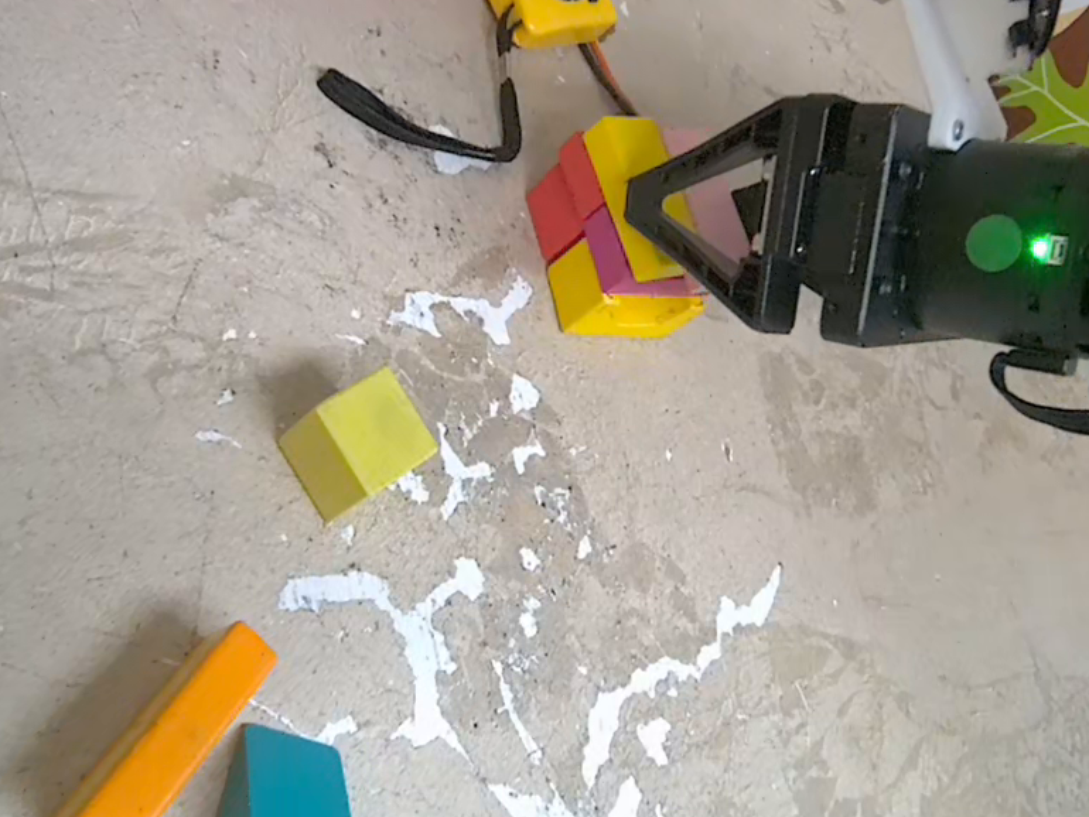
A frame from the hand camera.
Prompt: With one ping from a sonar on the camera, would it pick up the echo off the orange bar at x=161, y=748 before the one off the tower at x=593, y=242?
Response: yes

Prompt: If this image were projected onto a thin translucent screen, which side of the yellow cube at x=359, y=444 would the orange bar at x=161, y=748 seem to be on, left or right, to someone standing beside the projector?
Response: left

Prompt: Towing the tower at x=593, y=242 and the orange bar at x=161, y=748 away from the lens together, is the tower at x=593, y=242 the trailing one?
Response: no

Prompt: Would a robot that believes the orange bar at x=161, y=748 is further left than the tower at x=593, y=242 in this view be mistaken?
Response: no

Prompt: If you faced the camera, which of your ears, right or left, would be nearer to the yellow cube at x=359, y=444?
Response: right

